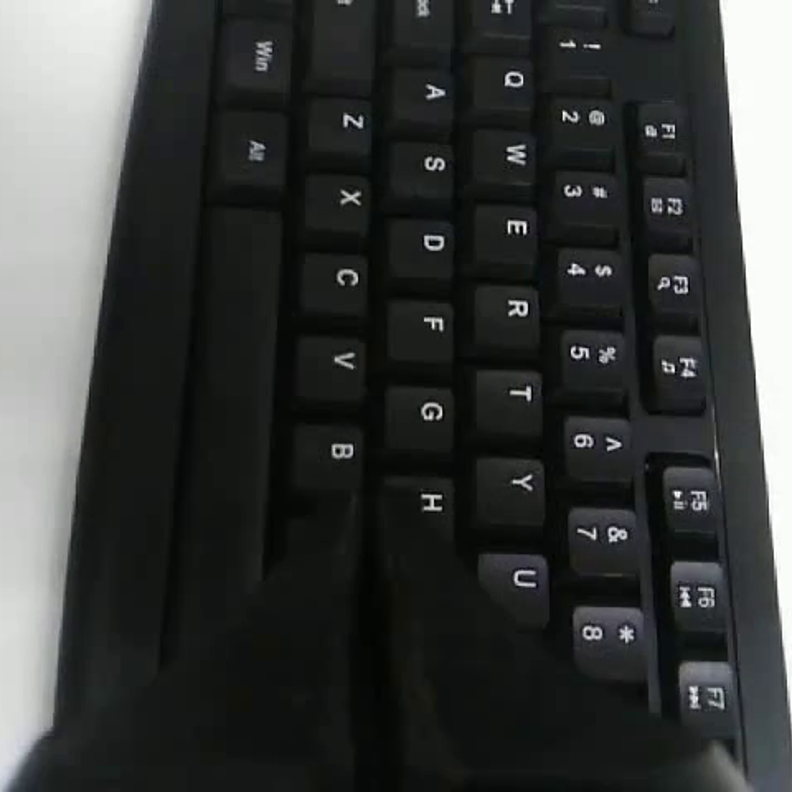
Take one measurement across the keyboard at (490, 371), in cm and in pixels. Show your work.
True size ≈ 14.5 cm
Edge pixels: (99, 334), (754, 396)
Size in pixels = √((754 - 99)² + (396 - 334)²) = 658 px
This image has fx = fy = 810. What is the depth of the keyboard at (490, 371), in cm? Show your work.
Depth = focal length × true size / size in pixels = 810 × 14.5 / 658 = 17.8 cm
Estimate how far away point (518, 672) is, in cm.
6.8
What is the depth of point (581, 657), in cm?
16.1
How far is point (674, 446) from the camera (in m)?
0.177
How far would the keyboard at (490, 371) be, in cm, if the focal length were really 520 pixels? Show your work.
Depth = focal length × true size / size in pixels = 520 × 14.5 / 658 = 11.5 cm
